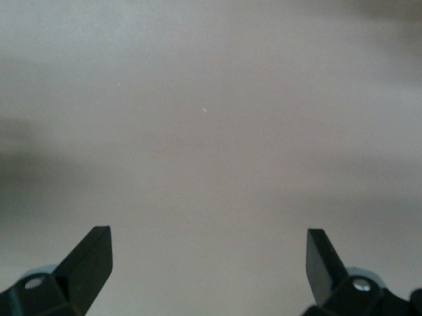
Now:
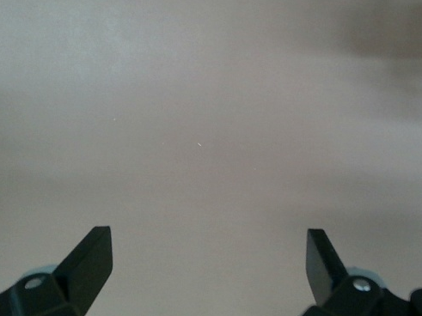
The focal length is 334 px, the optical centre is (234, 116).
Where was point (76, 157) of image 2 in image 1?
[82, 123]
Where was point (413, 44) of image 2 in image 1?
out of view
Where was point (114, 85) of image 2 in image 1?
[118, 49]
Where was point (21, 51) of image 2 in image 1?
[22, 14]
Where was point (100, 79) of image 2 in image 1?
[103, 43]
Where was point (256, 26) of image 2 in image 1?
out of view
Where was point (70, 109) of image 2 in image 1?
[74, 74]
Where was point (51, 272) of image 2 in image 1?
on the gripper
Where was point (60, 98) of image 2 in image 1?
[64, 63]
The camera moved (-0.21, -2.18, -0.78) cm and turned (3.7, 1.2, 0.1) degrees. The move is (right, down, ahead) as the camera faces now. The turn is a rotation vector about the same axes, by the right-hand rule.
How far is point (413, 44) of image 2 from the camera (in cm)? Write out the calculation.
In image 1: out of view, so can't triangulate
Depth by eye ≈ 54.5 cm
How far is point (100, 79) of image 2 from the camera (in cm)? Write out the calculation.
In image 1: (103, 43)
Lens distortion: small
Corrected for the turn = (103, 43) rotated by (-3.7, -1.2, -0.1) degrees = (96, 65)
Disparity in y = 65 - 79 = -14 px
Pixels from centre = 65 - 116 = -51 px
Depth = (focal length * move down - pixels from centre * move ahead) / disparity = (334 * (-2.18) - (-51) * (-0.78)) / (-14) = (-728.12 - 39.78) / (-14) = -767.9 / (-14) = 54.9 cm
